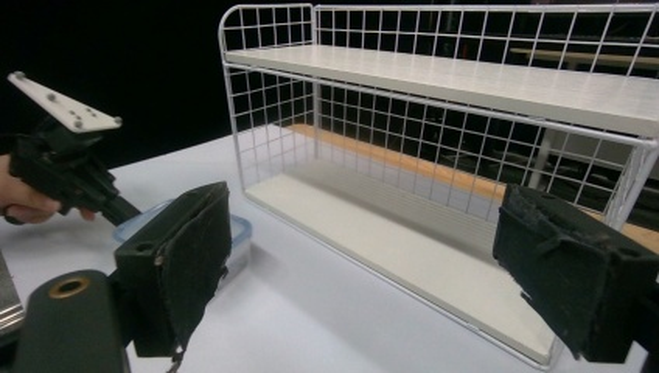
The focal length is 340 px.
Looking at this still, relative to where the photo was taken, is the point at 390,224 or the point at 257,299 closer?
the point at 257,299

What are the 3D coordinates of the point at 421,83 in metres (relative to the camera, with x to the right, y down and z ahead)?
(0.071, -0.079, 0.259)

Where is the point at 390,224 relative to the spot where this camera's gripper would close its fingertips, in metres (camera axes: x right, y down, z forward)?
(0.066, 0.040, 0.297)

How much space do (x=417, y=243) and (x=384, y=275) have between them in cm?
5.9

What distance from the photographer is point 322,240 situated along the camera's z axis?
399 millimetres

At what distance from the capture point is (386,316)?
308 mm

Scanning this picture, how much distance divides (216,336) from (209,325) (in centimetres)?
1.5

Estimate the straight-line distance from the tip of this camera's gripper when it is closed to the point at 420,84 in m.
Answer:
0.179

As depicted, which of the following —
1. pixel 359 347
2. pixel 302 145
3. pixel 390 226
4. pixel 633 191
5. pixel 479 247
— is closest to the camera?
pixel 633 191

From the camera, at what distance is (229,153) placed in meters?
0.639

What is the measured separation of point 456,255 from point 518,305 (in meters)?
0.075

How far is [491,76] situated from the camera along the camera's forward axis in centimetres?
28.7

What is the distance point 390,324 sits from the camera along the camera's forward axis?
0.300 m

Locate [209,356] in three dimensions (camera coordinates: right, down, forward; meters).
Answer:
(-0.097, 0.138, 0.271)

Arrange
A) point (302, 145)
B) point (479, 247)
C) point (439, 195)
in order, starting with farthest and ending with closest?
point (302, 145)
point (439, 195)
point (479, 247)

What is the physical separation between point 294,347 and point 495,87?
10.14 inches

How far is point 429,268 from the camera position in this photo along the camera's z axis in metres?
0.343

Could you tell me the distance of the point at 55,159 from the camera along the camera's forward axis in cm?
33.8

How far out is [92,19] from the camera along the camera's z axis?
0.668m

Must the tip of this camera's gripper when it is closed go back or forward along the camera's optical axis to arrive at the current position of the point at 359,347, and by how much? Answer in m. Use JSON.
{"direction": "forward", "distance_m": 0.168}

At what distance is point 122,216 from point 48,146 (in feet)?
0.319

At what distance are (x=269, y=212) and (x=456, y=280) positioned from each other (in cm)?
24.8

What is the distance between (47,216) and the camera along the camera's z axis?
1.211 ft

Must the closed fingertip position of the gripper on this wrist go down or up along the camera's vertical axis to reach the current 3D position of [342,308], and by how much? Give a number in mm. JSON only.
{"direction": "down", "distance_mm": 108}

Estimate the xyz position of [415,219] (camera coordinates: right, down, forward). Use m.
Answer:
(0.107, 0.042, 0.419)

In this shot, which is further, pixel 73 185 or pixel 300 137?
pixel 300 137

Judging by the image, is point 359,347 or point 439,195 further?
point 439,195
